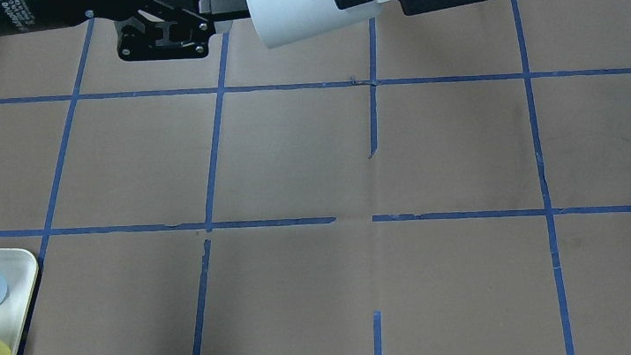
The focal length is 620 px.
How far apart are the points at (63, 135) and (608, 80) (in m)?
0.86
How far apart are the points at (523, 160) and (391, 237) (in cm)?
23.0
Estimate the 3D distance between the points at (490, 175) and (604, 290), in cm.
22.6
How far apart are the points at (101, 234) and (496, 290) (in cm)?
57.0
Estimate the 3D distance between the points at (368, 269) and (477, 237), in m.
0.16
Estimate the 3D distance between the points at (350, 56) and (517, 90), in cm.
27.2
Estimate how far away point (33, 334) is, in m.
0.84
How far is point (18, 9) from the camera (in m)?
0.34
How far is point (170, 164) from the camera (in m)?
0.94
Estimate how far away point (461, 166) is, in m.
0.91
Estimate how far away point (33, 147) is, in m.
0.97
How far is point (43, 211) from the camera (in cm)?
91.6
